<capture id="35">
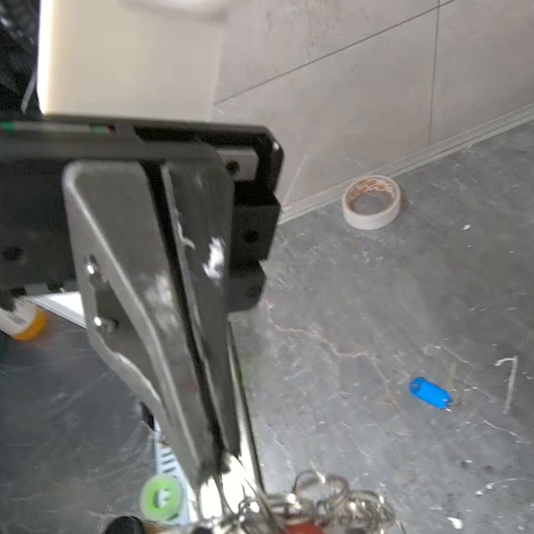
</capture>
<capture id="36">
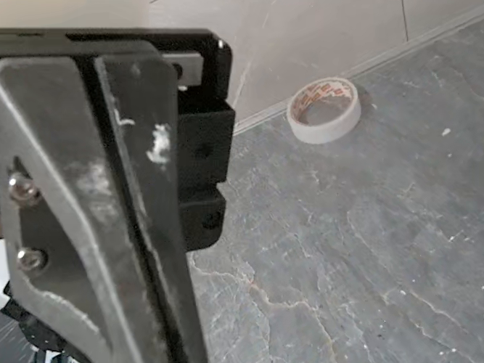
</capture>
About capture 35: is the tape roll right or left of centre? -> Right
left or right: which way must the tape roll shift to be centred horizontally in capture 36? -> Left
